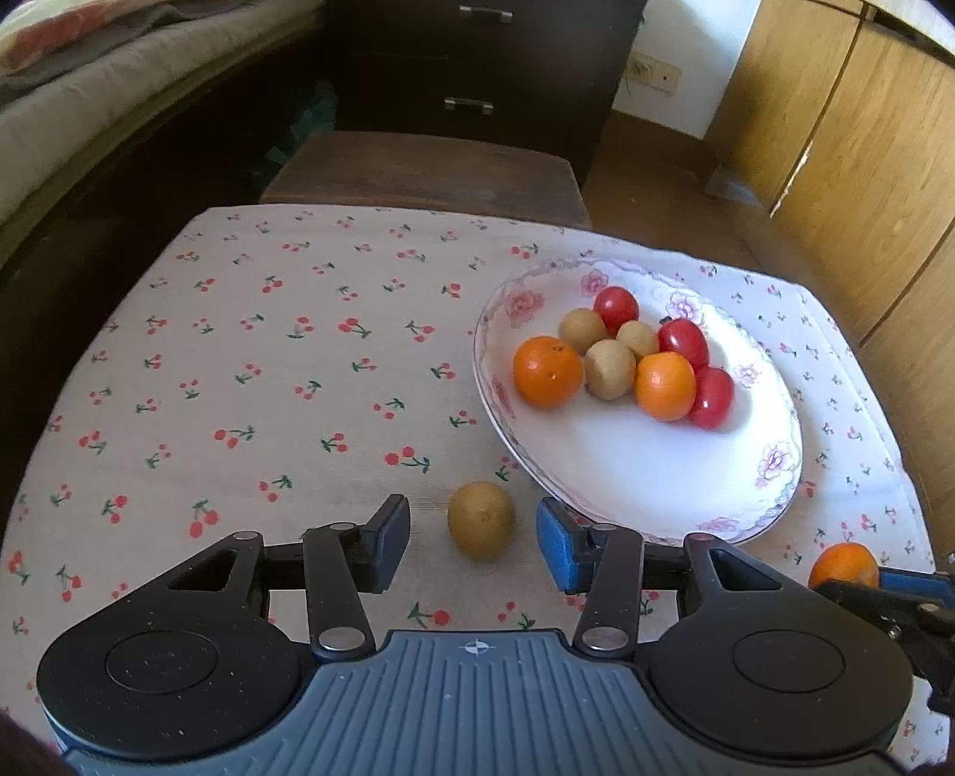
(1) A vertical line starts at the photo's centre and slides sideways. To reach a side edge without ever crossing the floral plate @ (746, 514), which way should it slide, right or left?
(a) left
(b) right
Solution: (a)
(2) To move the floral plate @ (746, 514) farther from the middle of the picture, which way would it have to go, right or left?
(a) right
(b) left
Solution: (a)
